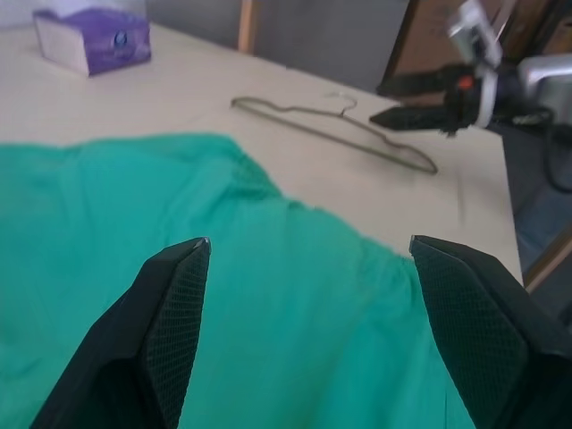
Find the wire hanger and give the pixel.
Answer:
(308, 114)

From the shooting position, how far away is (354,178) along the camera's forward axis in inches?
15.27

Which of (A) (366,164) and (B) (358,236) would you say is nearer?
(B) (358,236)

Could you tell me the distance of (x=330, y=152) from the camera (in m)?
0.43

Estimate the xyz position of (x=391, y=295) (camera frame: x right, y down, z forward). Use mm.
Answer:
(70, 52, 236)

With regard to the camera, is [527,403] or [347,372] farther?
[347,372]

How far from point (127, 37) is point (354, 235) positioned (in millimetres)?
489

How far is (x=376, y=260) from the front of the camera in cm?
25.7

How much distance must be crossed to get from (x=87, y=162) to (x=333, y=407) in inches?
9.92

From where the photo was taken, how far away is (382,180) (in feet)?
1.29

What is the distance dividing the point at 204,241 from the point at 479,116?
13.44 inches

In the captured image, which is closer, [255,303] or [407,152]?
[255,303]

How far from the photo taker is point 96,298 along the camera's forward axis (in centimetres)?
20.1

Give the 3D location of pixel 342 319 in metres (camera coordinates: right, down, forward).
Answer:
(0.035, 0.062, 0.215)

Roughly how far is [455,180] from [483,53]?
141mm

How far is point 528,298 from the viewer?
6.6cm

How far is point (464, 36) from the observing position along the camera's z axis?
1.089 ft

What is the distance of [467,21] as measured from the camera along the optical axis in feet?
1.06
